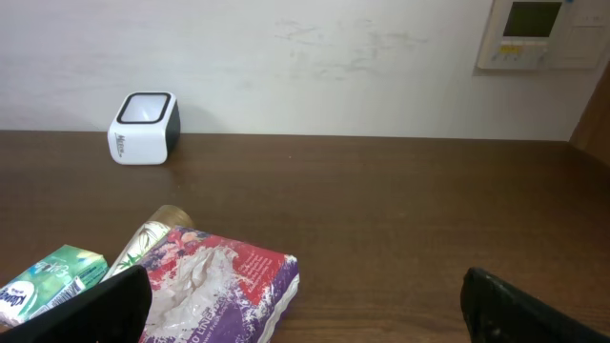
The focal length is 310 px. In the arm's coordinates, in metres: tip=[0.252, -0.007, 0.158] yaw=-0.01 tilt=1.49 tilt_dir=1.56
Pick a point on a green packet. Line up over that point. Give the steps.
Green packet: at (69, 272)
Spot straight below the gripper: below the picture
Gap right in the picture ≈ -0.205 m
Gap up in the picture ≈ 0.125 m
Picture right, in the arm's axes = (cos(yaw), sin(yaw)) = (cos(-0.01), sin(-0.01)) = (1.000, -0.010)
Picture up, in the arm's axes = (-sin(yaw), cos(yaw)) = (0.010, 1.000)
Move = gap right × picture right + gap up × picture up = -0.205 × (1.000, -0.010) + 0.125 × (0.010, 1.000) = (-0.204, 0.127) m
Target = tip + move = (0.252, -0.007) + (-0.204, 0.127) = (0.048, 0.120) m
Distance to move = √((-0.204)² + 0.127²) = 0.240 m
Lined up before moving (within 0.02 m)? 0.240 ≥ 0.02, so no
